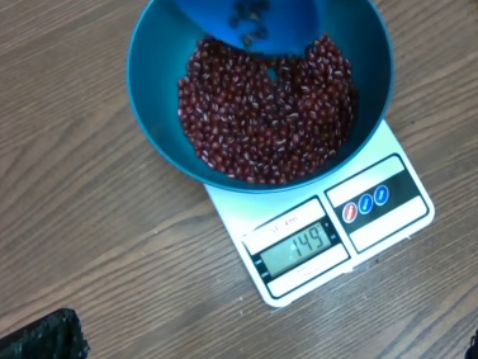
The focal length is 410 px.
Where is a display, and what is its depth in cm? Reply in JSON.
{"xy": [293, 250], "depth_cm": 31.8}
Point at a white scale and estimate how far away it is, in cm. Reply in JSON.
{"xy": [311, 230], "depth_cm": 32.1}
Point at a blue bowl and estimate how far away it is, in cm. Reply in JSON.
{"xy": [166, 34], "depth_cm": 28.8}
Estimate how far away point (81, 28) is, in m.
0.38
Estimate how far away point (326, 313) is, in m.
0.32
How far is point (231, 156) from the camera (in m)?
0.30
